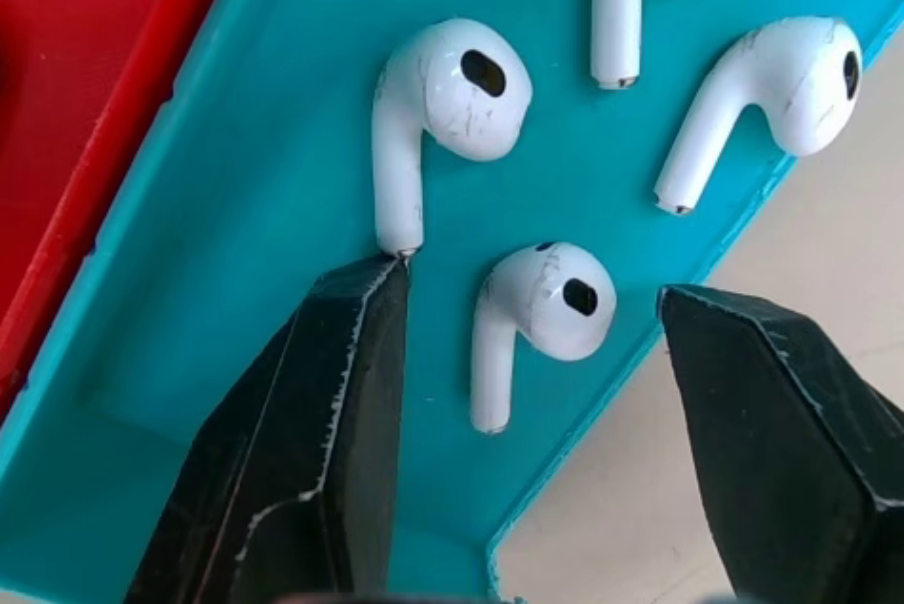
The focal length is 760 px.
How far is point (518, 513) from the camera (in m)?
0.118
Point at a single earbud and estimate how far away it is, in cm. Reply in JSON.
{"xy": [531, 319], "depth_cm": 9.5}
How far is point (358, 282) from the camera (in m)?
0.092
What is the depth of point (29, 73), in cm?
8.3
